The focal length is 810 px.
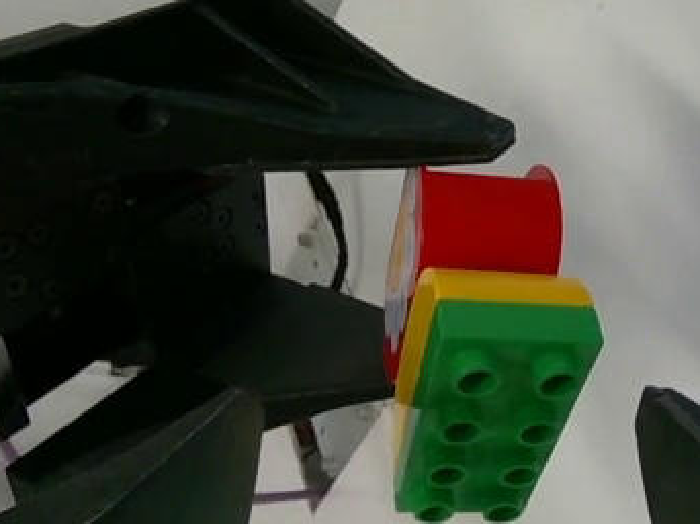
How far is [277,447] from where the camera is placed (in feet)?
2.209

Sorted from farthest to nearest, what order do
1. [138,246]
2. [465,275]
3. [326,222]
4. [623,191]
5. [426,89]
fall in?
[326,222], [623,191], [138,246], [426,89], [465,275]

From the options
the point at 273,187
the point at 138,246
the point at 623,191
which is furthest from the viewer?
the point at 273,187

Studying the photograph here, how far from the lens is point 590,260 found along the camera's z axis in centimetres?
39.6

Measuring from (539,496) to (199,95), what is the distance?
0.303 m

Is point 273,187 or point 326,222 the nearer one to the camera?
point 326,222

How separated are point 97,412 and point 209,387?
0.028 m

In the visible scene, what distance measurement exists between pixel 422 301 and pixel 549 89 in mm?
321

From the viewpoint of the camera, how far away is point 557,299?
15.2 cm

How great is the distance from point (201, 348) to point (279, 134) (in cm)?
8.0

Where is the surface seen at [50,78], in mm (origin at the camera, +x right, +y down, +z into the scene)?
(-60, -37, 174)

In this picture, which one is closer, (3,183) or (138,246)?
(3,183)

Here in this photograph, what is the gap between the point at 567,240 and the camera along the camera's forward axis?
1.353 ft

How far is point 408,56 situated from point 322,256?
16.7 centimetres

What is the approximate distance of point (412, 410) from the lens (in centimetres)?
16.1

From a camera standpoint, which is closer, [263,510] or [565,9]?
[565,9]

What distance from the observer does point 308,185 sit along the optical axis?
27.26 inches

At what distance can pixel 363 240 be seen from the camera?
61.7 cm

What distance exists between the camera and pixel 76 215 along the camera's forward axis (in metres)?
0.200

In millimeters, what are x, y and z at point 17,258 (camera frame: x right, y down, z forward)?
(-73, 0, 191)

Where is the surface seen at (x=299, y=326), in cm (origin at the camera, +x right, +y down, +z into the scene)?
(-1.4, 1.9, 23.8)

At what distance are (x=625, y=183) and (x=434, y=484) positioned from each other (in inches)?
10.21

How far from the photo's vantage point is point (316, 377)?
0.217 m
